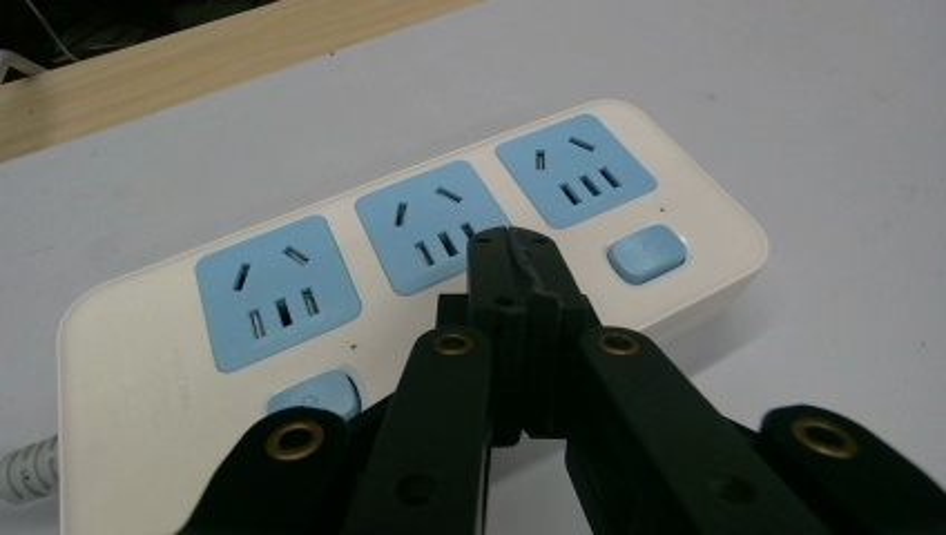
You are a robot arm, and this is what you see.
**From the camera's view, which side of the blue switch button at <648, 250> should I push, right or left, to slide it away from the power strip?**
left

**With a barrier placed midway between the power strip and the blue switch button at <648, 250>, which side of it in the image, left or right, would the arm reach to grab the blue switch button at <648, 250>?**
right

